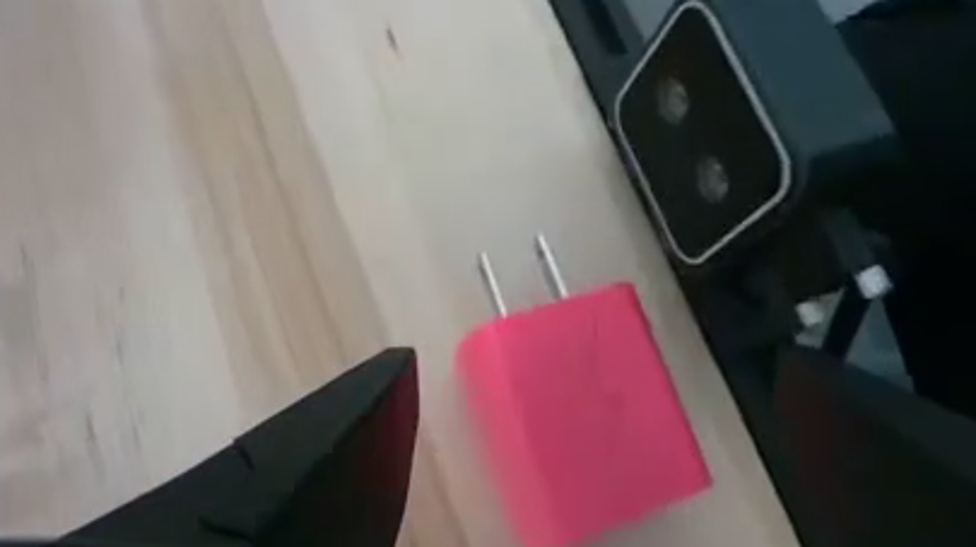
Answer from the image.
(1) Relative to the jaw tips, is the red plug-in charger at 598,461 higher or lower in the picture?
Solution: Lower
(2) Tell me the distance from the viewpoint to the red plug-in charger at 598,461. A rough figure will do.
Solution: 5 in
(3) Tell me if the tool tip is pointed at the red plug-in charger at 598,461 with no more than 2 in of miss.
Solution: Yes
